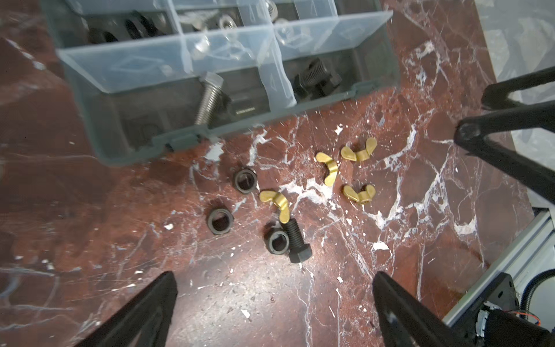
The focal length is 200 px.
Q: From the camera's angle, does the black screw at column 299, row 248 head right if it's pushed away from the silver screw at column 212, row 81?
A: yes
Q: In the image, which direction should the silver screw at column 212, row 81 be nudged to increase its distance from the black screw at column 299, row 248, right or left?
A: left
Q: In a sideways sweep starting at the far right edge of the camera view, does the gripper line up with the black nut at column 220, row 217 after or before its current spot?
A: after
